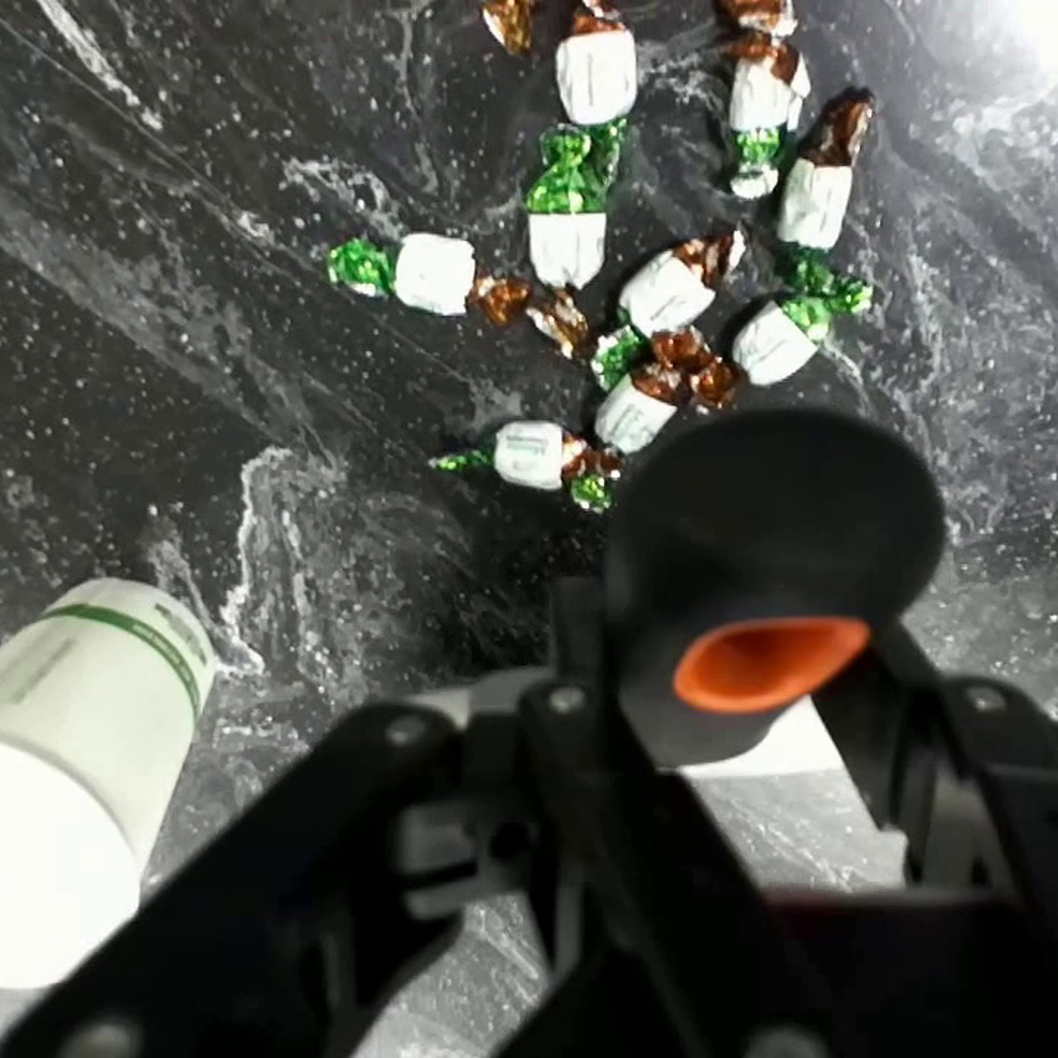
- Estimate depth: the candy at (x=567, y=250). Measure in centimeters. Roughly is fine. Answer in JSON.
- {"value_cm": 30}
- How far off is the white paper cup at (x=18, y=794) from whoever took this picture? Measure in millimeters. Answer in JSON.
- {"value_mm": 280}
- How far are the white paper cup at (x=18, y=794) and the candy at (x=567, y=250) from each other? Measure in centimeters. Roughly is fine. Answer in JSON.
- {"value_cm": 21}
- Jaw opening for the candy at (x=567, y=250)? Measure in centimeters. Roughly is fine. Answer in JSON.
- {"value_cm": 2}
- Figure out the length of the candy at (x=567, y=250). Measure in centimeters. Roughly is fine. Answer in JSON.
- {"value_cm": 4}
